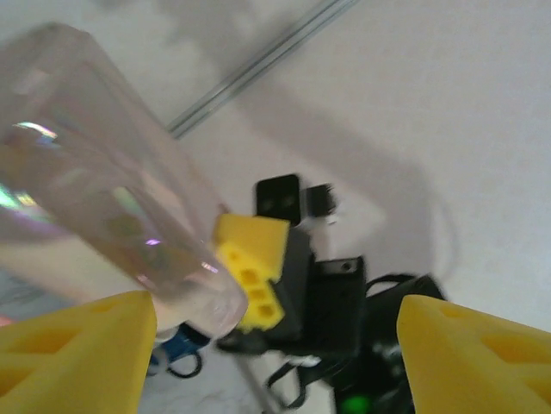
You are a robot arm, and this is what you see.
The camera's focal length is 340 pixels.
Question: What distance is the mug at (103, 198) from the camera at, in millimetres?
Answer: 101 millimetres.

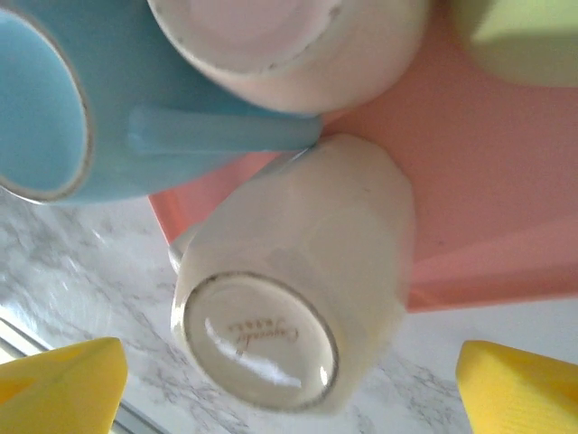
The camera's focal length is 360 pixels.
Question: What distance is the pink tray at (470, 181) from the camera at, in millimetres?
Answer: 168 millimetres.

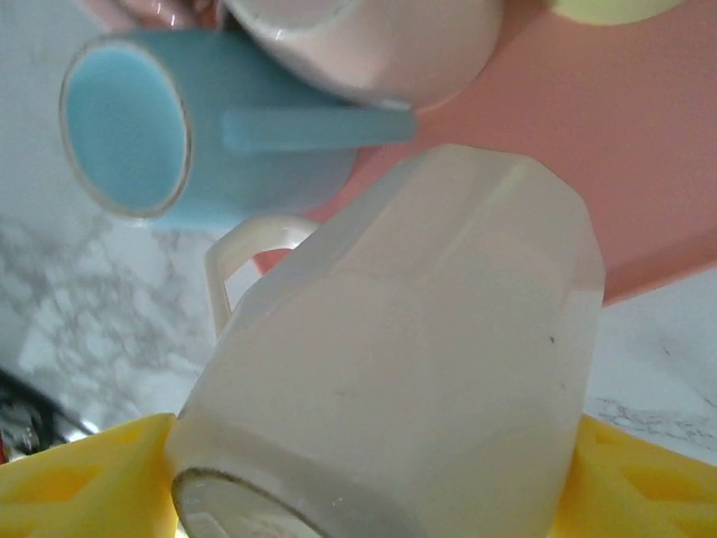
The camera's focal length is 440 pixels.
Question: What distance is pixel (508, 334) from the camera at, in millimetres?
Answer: 71 millimetres.

